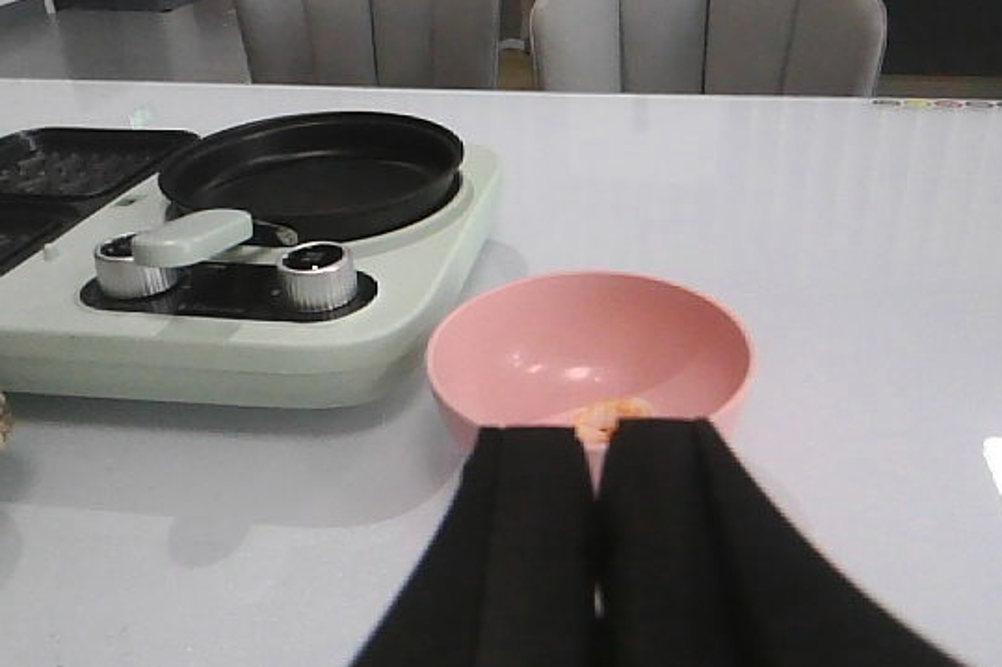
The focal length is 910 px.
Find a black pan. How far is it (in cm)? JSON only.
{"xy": [322, 175], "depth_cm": 55.5}
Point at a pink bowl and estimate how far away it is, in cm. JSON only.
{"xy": [549, 346], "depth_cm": 42.1}
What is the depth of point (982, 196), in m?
0.662
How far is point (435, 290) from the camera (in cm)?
42.0
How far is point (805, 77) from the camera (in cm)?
124.8
